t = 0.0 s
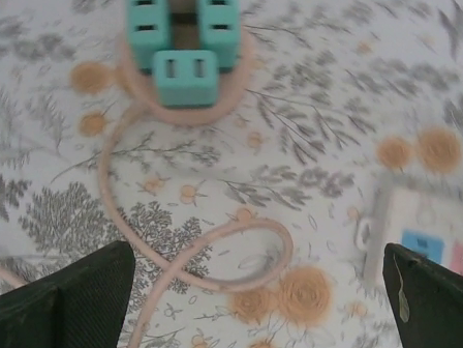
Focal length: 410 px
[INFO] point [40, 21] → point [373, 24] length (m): 0.286
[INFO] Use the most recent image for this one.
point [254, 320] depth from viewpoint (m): 0.305
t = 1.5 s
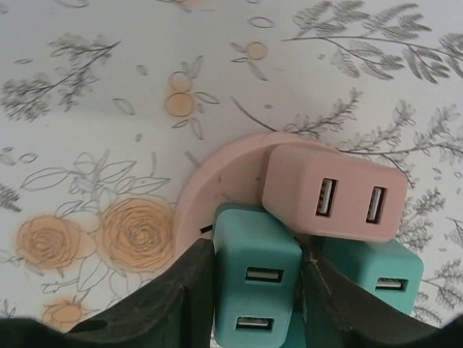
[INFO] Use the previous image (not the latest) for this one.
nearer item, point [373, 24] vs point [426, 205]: point [426, 205]
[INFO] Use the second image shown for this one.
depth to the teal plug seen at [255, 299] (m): 0.131
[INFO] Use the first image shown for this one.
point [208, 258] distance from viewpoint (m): 0.313
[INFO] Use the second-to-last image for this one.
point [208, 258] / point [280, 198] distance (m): 0.075
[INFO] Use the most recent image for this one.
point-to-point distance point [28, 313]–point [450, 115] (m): 0.238
